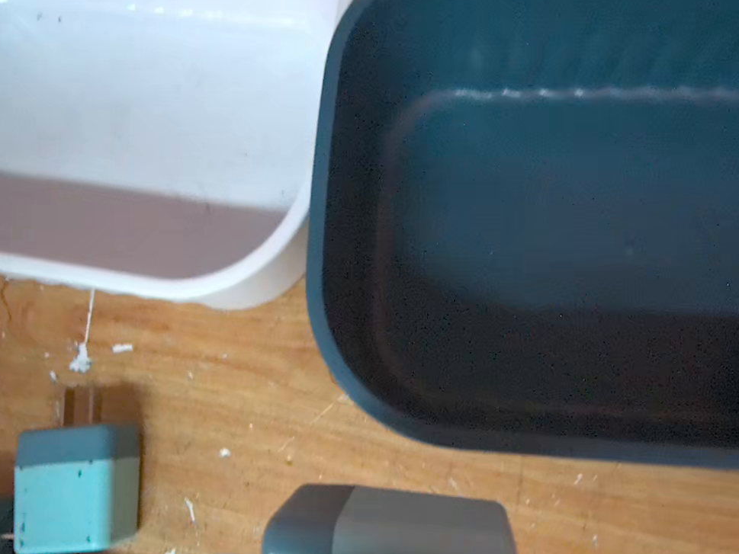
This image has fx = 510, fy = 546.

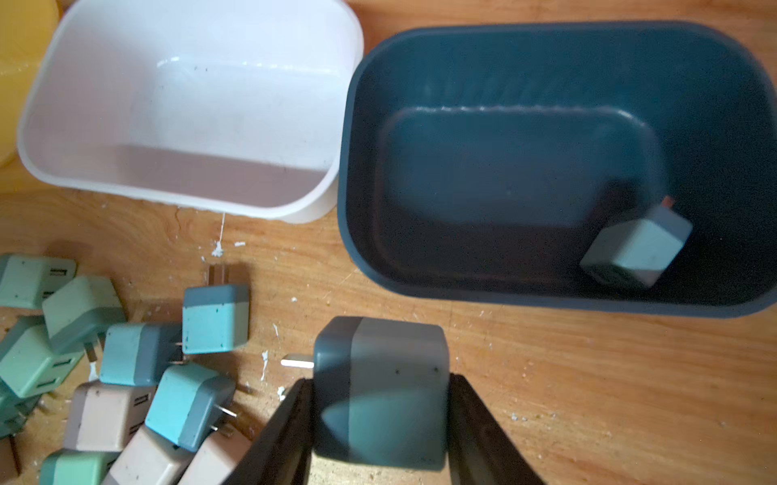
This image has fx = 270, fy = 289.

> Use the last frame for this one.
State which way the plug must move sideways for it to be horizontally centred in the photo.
right
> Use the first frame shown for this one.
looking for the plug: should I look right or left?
left
